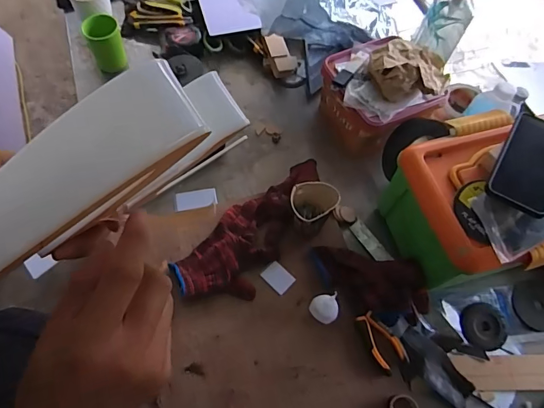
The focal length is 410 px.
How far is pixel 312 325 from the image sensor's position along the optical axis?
2.222 feet

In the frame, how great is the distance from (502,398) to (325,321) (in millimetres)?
296

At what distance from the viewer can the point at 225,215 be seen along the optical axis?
2.422 ft

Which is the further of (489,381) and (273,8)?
(273,8)

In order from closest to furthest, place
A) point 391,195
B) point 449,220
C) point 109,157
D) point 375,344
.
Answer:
1. point 109,157
2. point 449,220
3. point 375,344
4. point 391,195

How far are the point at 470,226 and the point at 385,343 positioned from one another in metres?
0.23

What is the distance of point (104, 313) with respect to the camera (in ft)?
0.75

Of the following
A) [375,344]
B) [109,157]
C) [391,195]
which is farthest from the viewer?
[391,195]

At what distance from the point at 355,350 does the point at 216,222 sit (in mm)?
314

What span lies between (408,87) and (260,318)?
1.550 feet

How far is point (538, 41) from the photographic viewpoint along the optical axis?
104.8 centimetres

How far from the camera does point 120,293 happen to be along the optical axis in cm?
23.4

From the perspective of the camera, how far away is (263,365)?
0.64 m

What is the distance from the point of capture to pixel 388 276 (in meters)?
0.68

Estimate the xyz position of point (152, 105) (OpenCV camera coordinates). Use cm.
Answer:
(-5.4, -4.4, 18.1)

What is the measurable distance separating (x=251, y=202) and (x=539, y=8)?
3.147ft

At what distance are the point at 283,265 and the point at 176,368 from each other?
244mm

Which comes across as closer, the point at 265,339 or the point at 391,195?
the point at 265,339

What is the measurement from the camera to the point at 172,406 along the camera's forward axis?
61.2 cm

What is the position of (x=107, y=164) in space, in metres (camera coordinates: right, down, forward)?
(-0.075, -0.018, 0.182)

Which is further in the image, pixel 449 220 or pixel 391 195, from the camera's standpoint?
pixel 391 195

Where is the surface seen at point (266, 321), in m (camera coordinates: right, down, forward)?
(-0.010, 0.194, 0.674)

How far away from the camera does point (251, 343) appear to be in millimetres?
655
